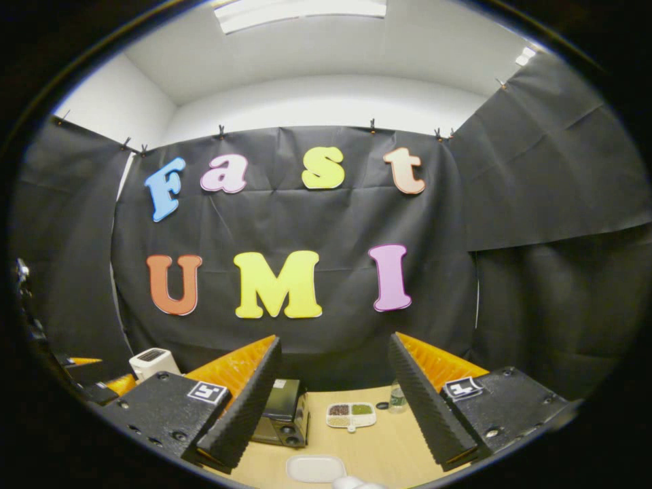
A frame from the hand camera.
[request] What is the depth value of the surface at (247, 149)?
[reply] About 93.0 cm from the camera.
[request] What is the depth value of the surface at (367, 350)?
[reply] About 81.3 cm from the camera.
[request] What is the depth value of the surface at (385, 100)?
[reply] About 106.9 cm from the camera.
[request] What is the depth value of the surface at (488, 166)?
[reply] About 71.4 cm from the camera.
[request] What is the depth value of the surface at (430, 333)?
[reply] About 84.4 cm from the camera.
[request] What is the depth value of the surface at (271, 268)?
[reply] About 85.4 cm from the camera.
